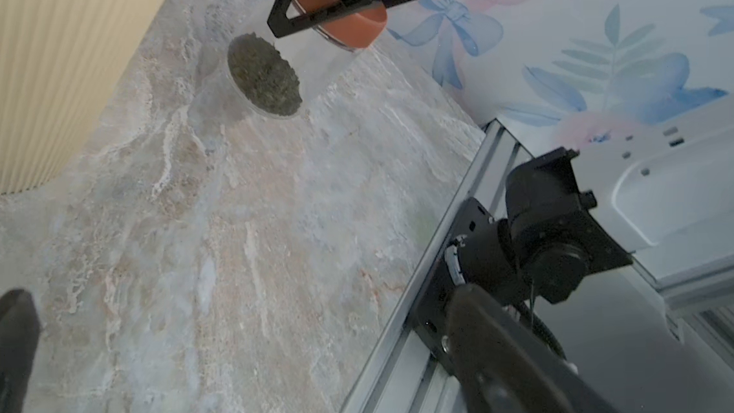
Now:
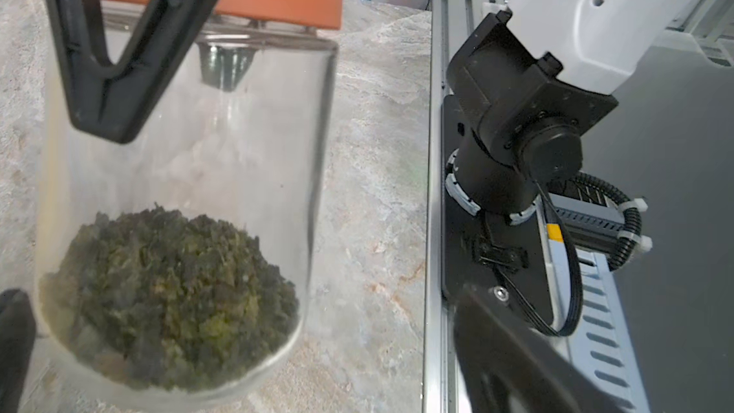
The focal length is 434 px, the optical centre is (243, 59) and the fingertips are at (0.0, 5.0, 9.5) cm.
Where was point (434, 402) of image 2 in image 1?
[372, 372]
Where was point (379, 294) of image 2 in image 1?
[365, 281]
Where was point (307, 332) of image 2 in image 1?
[308, 264]
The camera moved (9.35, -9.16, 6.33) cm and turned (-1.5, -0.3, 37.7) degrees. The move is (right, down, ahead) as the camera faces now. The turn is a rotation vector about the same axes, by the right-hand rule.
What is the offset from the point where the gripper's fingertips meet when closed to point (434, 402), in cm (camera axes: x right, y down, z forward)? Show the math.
Match in image 1: (372, 372)
Lens distortion: small
Without the rotation = (372, 372) rotated by (1.5, 0.3, -37.7) degrees = (531, 215)
Shift in y = 215 − 402 = -187 px
Pixels from centre = 215 − 59 = 156 px
Depth = (focal length × move down − pixels from centre × move ahead) / shift = (434 × (-9.16) − 156 × 6.33) / (-187) = (-3975.44 − 987.48) / (-187) = -4962.92 / (-187) = 26.5 cm
Right of the camera ≈ 11.8 cm
Down from the camera ≈ 19.6 cm
From the fingertips = (right, down, depth) − fingertips = (11.8, 19.6, 26.5) − (0.0, 5.0, 9.5) = (11.8, 14.6, 17.0) cm
Between the fingers? no
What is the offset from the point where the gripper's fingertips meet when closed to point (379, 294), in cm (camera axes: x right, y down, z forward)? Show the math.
Match in image 1: (365, 281)
Lens distortion: small
Without the rotation = (365, 281) rotated by (1.5, 0.3, -37.7) degrees = (472, 148)
Shift in y = 148 − 294 = -146 px
Pixels from centre = 148 − 59 = 89 px
Depth = (focal length × move down − pixels from centre × move ahead) / shift = (434 × (-9.16) − 89 × 6.33) / (-146) = (-3975.44 − 563.37) / (-146) = -4538.81 / (-146) = 31.1 cm
Right of the camera ≈ 9.8 cm
Down from the camera ≈ 15.8 cm
From the fingertips = (right, down, depth) − fingertips = (9.8, 15.8, 31.1) − (0.0, 5.0, 9.5) = (9.8, 10.8, 21.6) cm
Between the fingers? no
